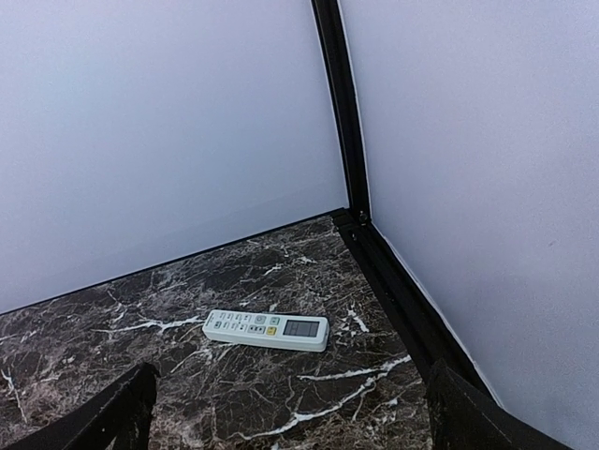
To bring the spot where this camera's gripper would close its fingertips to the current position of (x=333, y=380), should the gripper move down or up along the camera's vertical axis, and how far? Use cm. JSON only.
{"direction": "down", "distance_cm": 10.3}

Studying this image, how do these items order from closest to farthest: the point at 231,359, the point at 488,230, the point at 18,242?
the point at 488,230
the point at 231,359
the point at 18,242

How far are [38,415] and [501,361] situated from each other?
1.873 feet

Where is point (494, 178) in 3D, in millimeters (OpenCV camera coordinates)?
(156, -36, 210)

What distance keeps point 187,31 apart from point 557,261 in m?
0.49

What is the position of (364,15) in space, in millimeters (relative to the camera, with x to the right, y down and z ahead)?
(88, -250, 319)

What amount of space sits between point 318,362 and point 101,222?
1.408 ft

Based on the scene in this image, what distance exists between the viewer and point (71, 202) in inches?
18.26

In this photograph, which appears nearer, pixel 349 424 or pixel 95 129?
pixel 349 424

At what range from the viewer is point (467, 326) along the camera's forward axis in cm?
30.2

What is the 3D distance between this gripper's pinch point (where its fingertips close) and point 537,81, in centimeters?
20.2

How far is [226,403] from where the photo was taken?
295mm

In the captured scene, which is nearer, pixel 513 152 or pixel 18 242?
pixel 513 152

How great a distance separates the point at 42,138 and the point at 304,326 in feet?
1.61

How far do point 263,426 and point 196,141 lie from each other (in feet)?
1.30

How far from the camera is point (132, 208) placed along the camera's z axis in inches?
19.56

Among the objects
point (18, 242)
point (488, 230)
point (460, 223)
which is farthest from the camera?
point (18, 242)

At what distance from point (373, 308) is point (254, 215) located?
0.28m

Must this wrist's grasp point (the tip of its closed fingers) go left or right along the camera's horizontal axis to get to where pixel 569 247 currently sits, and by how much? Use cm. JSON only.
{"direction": "right", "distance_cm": 17.3}

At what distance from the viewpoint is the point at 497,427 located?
56mm

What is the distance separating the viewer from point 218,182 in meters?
0.51

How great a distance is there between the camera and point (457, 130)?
24.0 cm

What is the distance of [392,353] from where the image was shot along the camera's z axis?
11.95 inches

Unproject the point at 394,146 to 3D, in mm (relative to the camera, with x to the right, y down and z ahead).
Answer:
(130, -99, 379)

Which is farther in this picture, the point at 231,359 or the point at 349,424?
the point at 231,359

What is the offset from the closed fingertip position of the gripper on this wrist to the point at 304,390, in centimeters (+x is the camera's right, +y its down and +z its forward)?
(1.4, 11.3, 19.9)

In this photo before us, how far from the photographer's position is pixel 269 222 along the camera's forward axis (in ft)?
1.85
